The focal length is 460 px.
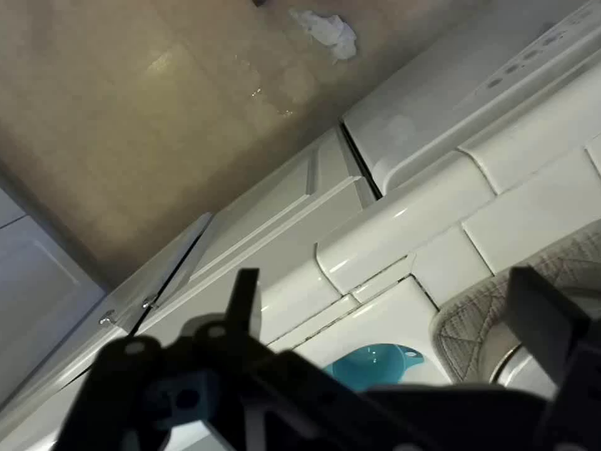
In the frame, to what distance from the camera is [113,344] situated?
10.7cm

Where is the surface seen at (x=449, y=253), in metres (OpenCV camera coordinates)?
(0.129, 0.024, 0.397)

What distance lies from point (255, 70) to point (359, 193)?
0.82 metres

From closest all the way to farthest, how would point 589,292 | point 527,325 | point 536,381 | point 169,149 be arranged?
point 527,325, point 536,381, point 589,292, point 169,149

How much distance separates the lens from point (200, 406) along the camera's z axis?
4.52 inches

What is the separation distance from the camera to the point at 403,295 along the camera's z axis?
41.1 cm

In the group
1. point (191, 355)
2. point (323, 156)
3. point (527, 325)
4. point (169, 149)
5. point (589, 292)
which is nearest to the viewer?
point (191, 355)

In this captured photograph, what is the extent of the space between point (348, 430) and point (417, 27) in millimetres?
1264

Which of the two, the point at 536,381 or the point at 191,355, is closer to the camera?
the point at 191,355

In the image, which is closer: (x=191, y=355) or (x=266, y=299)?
(x=191, y=355)

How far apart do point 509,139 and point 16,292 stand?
1098mm

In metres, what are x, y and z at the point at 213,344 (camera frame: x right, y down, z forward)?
(-0.021, 0.028, 0.109)

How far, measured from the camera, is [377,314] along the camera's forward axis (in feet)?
1.37

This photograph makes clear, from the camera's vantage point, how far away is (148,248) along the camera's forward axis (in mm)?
1395

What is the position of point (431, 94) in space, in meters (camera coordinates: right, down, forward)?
(0.192, -0.193, 0.678)

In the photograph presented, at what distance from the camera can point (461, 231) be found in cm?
38.9

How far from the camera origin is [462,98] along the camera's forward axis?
53.3cm

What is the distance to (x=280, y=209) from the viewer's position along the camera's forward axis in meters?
0.72

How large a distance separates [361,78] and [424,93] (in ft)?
1.75

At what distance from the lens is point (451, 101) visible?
55.5 centimetres

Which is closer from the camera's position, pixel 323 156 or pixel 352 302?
pixel 352 302

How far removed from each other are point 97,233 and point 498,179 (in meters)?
1.27

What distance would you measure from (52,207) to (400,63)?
1079 millimetres
